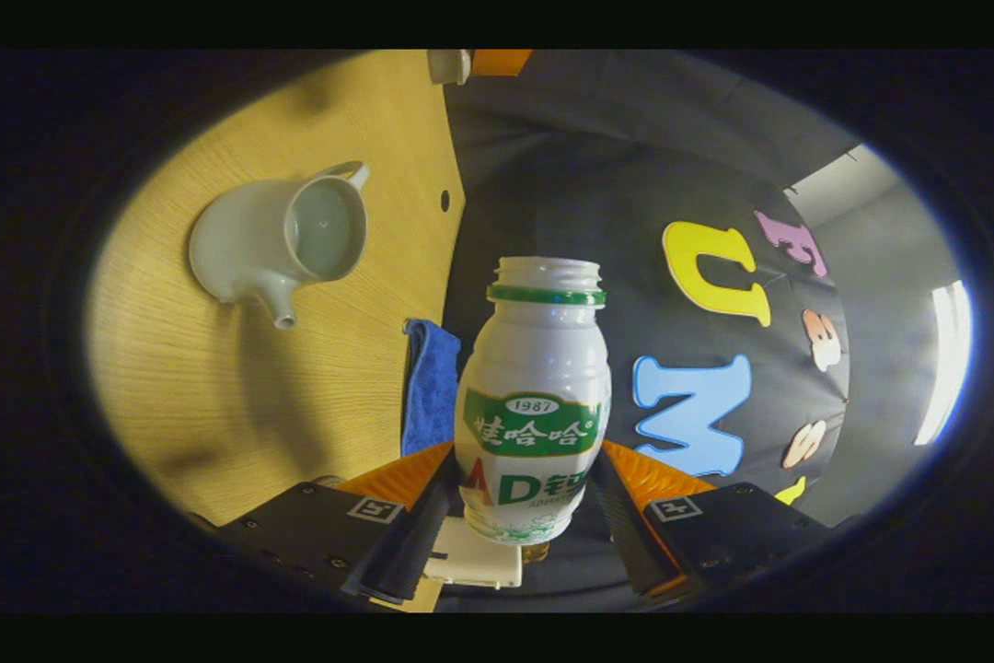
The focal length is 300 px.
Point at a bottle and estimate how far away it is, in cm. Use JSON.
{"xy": [536, 380], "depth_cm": 9.2}
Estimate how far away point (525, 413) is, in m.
0.095
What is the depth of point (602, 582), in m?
0.416
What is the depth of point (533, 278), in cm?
9.1
